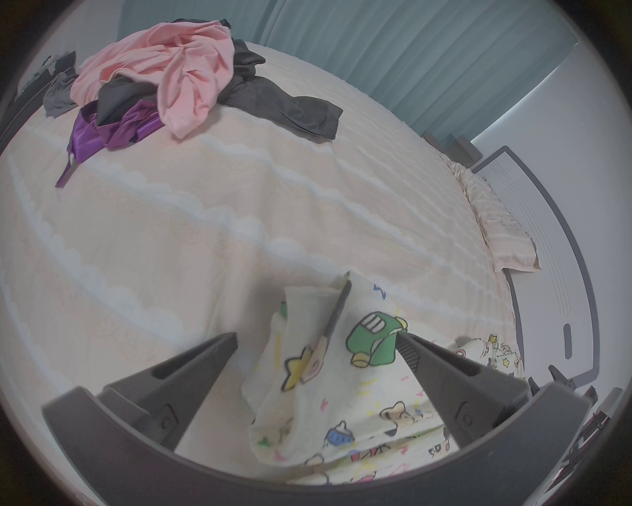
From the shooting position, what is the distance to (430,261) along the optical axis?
20.9cm

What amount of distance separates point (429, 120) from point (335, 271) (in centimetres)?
164.4

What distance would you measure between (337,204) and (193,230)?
0.127 m

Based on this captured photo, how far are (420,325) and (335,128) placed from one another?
0.253 metres

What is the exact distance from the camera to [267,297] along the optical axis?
0.338 ft

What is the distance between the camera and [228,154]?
0.442 feet

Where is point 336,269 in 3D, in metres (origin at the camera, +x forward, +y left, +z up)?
(0.134, -0.017, -0.013)

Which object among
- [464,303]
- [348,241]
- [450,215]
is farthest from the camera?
[450,215]

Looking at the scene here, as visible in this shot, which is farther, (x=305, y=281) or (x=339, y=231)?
(x=339, y=231)

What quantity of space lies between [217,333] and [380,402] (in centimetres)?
12.5

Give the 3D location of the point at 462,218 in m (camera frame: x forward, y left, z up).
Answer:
(0.417, -0.456, 0.106)

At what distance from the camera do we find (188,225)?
9.8cm

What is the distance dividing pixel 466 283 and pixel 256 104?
44.5 cm

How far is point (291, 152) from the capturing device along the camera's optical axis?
6.76 inches

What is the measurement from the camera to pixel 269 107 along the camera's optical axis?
17.7 cm

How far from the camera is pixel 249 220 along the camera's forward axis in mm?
117

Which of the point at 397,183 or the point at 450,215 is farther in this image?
the point at 450,215

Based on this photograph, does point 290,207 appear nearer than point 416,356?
No

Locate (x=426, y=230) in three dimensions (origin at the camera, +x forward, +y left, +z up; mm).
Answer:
(242, -179, 37)

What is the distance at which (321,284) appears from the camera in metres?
0.124

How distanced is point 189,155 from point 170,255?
95 millimetres

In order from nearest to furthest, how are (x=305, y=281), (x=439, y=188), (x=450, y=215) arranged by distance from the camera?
(x=305, y=281) < (x=450, y=215) < (x=439, y=188)

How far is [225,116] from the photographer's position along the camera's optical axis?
0.157 m
